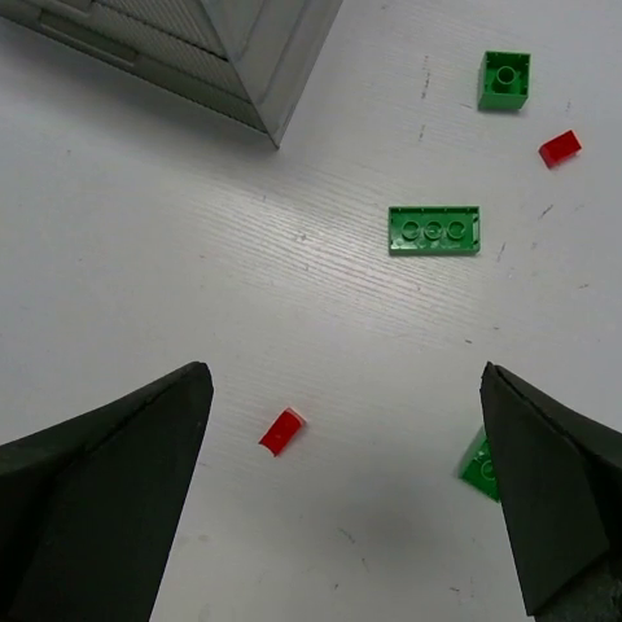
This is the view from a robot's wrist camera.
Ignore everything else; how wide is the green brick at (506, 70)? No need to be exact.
0.03 meters.

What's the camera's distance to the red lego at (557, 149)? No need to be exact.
0.36 meters.

